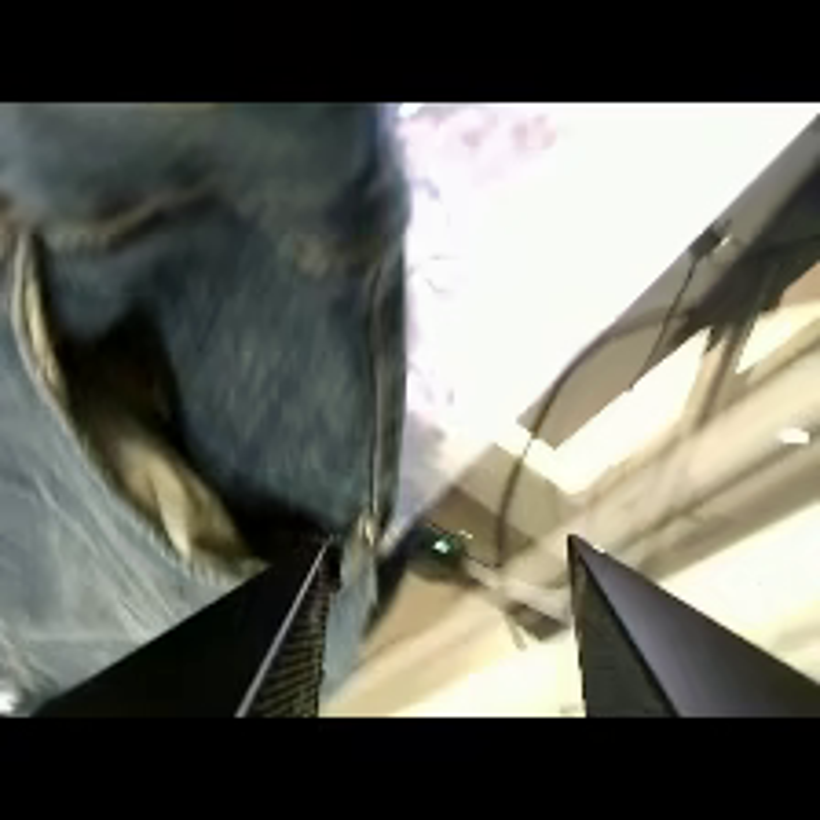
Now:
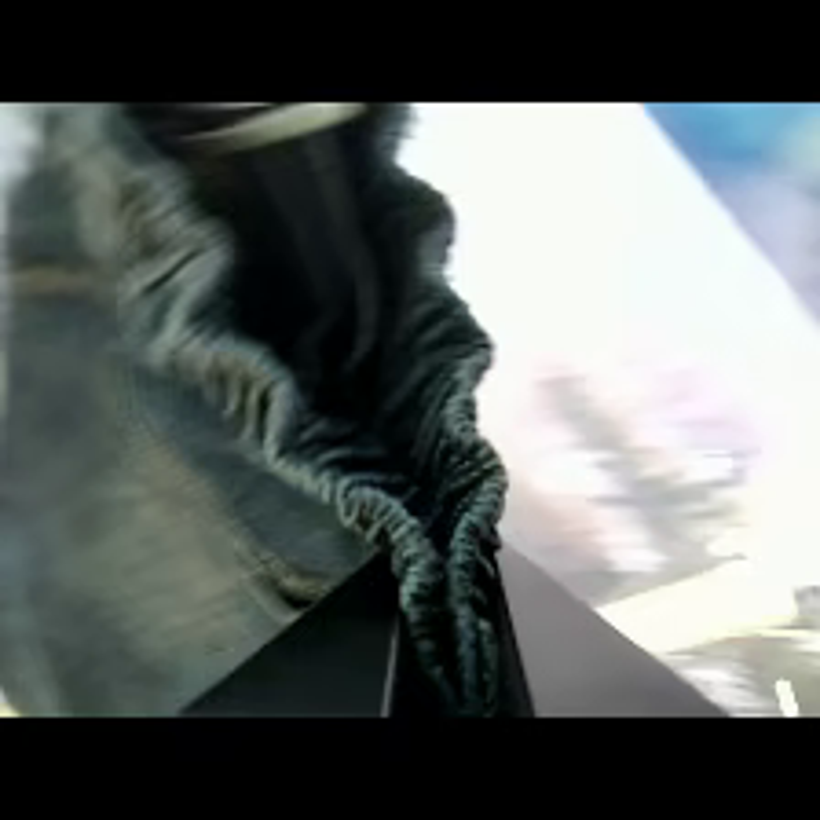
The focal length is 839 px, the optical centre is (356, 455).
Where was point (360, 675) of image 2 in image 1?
on the gripper
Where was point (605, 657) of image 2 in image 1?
on the gripper
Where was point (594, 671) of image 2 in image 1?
on the gripper
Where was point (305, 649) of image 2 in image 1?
on the gripper
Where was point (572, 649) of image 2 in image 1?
on the gripper
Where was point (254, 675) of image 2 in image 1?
on the gripper
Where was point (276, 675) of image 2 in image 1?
on the gripper
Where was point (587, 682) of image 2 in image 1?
on the gripper
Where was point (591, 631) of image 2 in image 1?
on the gripper
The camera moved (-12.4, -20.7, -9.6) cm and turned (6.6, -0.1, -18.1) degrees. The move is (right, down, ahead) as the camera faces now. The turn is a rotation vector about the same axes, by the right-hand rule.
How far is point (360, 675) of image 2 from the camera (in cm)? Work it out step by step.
Match in image 1: it moves with the camera, so can't triangulate
Estimated depth ≈ 10.8 cm
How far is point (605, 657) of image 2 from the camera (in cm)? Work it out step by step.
Match in image 1: it moves with the camera, so can't triangulate
Estimated depth ≈ 11.2 cm
